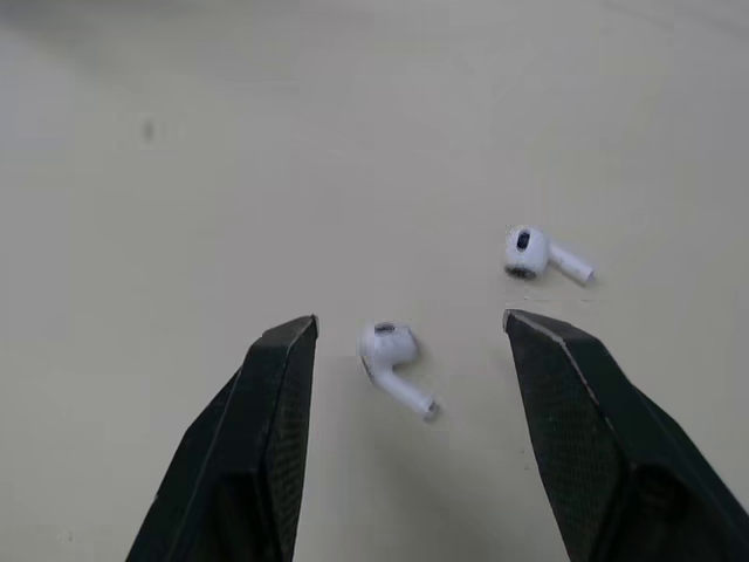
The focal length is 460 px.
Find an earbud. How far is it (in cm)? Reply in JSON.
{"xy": [529, 251], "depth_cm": 14.1}
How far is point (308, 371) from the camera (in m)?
0.091
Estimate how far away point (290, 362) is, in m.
0.076
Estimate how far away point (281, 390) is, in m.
0.069
